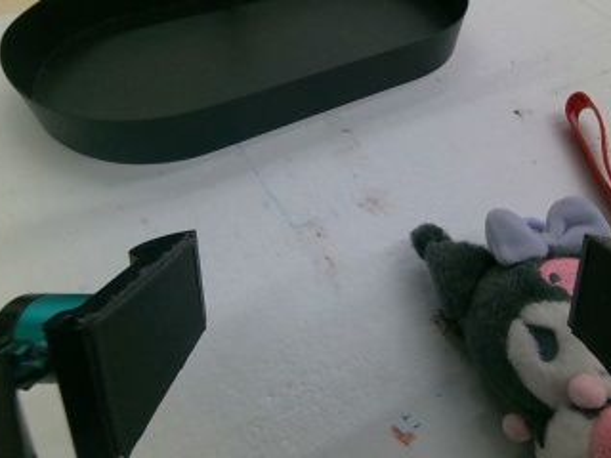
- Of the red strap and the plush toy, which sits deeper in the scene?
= red strap
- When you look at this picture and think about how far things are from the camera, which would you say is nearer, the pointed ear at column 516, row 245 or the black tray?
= pointed ear
